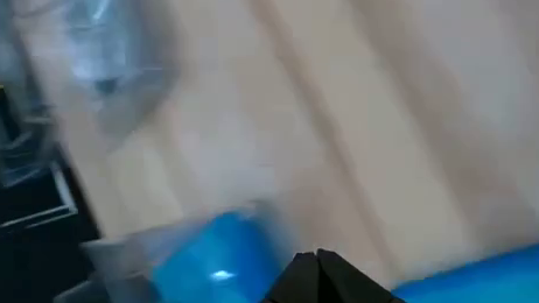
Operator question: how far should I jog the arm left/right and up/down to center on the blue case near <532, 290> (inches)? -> 3.0 inches to the right, 0.7 inches down
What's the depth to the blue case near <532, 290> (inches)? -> 5.0 inches
